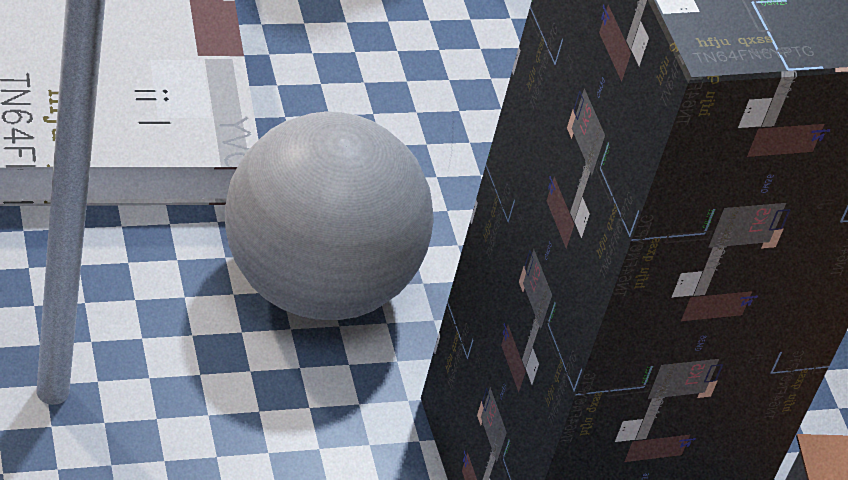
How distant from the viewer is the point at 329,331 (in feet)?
1.990

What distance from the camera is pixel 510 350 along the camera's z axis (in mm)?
523

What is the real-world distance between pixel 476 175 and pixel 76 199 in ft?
0.565

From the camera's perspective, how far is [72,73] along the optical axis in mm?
487

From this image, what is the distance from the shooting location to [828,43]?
0.430 metres

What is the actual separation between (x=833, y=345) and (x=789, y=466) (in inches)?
4.41

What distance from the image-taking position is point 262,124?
0.657 m

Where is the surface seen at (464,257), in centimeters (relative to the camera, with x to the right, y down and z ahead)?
(1.0, 0.4, 55.0)

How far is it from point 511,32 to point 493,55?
0.045ft

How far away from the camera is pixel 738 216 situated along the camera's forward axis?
0.452m

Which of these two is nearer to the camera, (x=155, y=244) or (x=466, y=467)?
(x=466, y=467)

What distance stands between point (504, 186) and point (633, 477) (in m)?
0.075

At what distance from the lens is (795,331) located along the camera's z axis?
490 millimetres

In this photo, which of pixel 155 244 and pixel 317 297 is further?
pixel 155 244

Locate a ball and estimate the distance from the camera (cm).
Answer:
(329,216), 56.8 cm

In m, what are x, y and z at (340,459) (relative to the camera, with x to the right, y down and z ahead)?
(-0.022, 0.058, 0.577)

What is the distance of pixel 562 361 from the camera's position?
491 mm

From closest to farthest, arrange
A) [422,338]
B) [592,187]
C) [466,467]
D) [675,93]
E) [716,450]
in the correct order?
[675,93] → [592,187] → [716,450] → [466,467] → [422,338]
